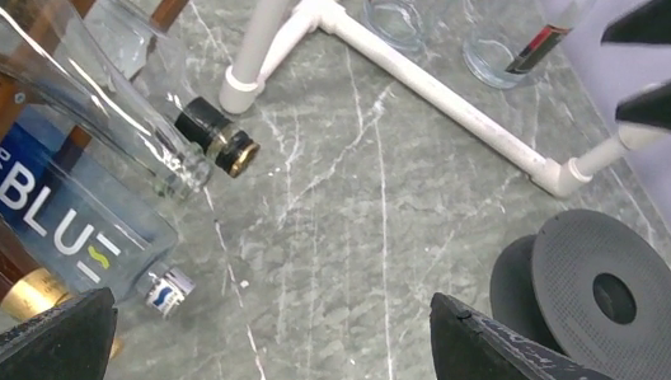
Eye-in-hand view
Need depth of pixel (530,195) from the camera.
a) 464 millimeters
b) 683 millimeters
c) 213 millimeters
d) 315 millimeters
b
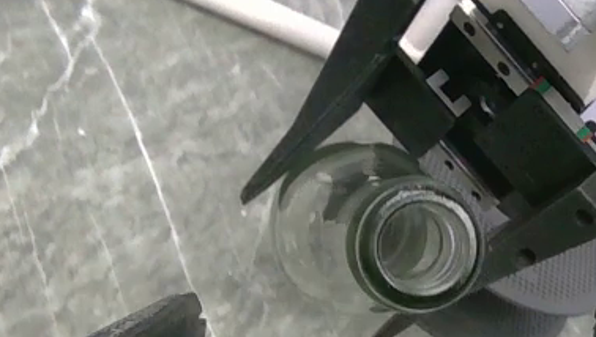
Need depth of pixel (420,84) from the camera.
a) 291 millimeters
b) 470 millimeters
a
